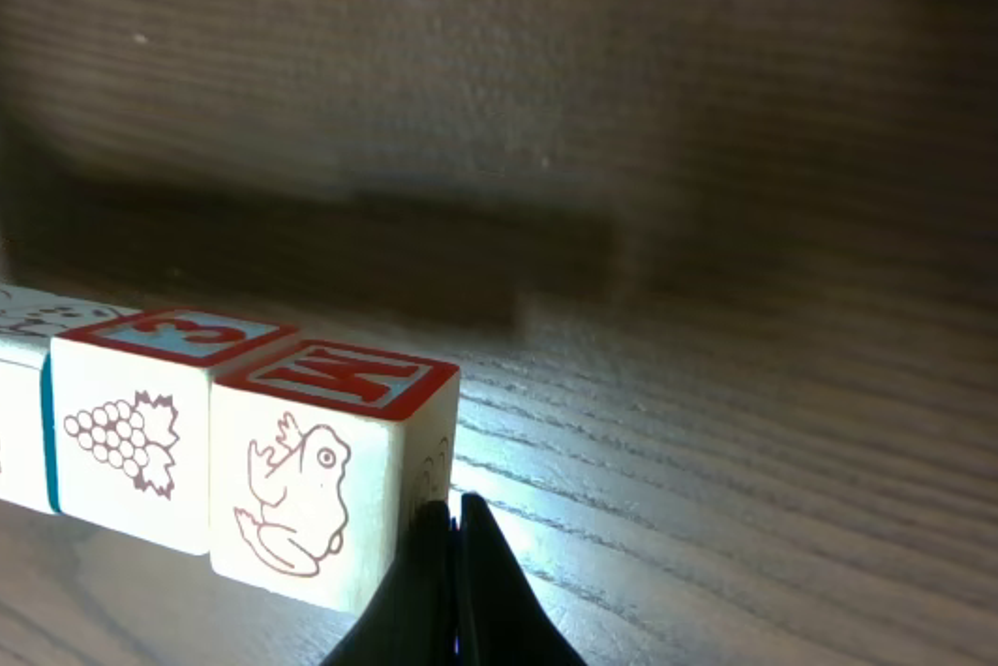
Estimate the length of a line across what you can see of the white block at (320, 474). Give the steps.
Actual size ≈ 3.6 cm
Opposite edges: (213, 461), (447, 490)
Apparent size = √((447 − 213)² + (490 − 461)²) = 236 px
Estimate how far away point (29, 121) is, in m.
0.163
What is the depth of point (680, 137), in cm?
12.3
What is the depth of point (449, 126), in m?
0.135
